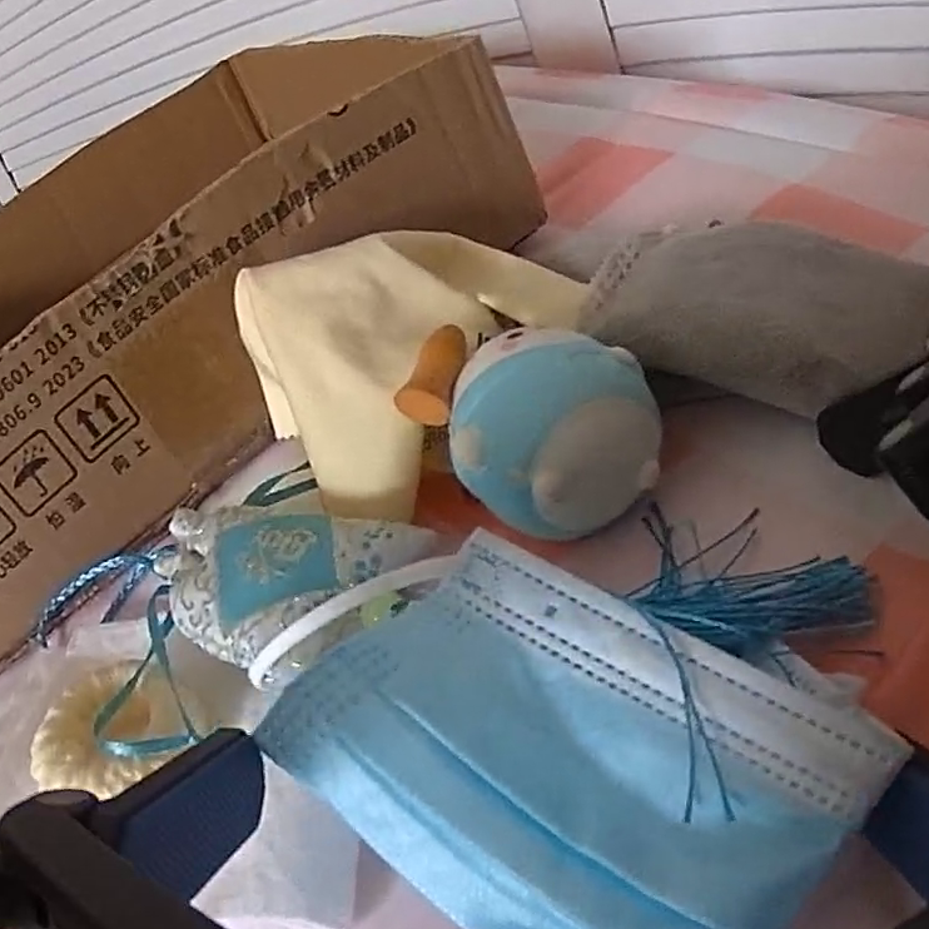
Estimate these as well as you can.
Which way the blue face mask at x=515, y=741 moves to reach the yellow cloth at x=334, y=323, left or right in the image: left.
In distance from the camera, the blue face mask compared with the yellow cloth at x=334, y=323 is closer.
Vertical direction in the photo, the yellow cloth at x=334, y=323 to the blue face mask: down.
